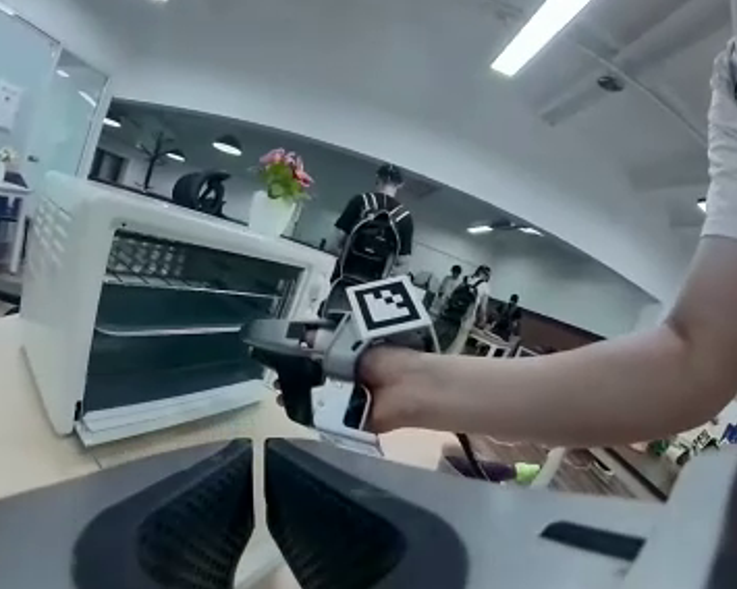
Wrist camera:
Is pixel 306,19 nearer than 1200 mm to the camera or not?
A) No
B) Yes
A
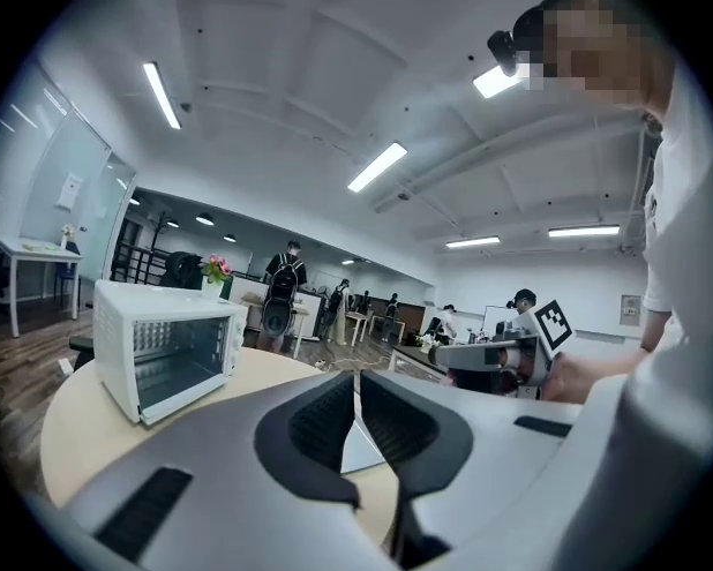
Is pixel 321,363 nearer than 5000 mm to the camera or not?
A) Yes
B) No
A
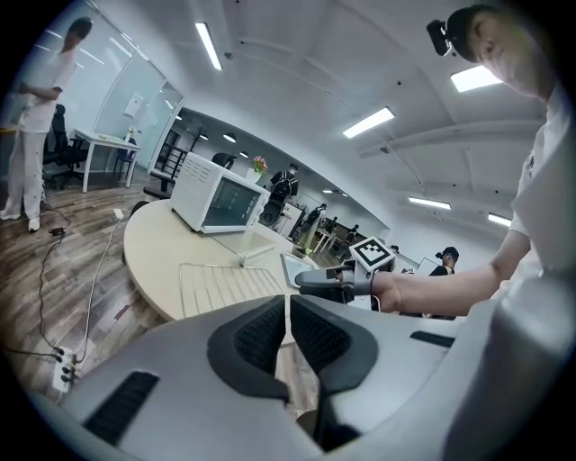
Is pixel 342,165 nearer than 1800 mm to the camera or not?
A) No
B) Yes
A
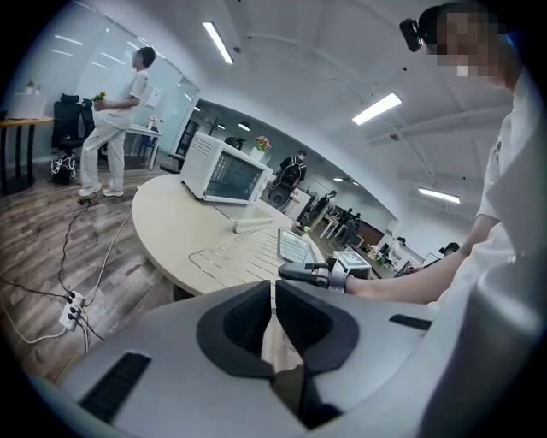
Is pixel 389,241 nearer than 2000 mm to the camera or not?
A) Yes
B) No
B
